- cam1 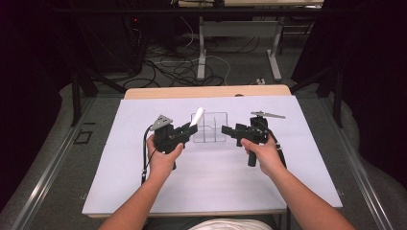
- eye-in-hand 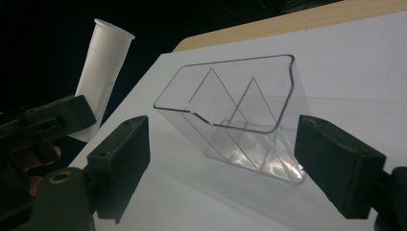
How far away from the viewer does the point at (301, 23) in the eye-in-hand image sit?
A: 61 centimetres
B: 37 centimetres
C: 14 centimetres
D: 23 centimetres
B
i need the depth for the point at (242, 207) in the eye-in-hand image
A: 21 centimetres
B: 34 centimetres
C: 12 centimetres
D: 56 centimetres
A
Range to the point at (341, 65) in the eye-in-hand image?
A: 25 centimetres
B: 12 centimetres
A
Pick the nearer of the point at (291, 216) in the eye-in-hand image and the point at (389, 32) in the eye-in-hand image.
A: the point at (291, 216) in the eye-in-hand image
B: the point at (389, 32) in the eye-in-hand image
A
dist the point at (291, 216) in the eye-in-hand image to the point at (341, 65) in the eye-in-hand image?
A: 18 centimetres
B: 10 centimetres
A
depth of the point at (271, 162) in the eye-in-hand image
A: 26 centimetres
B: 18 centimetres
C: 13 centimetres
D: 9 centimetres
B
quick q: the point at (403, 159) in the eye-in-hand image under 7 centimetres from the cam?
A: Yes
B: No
B
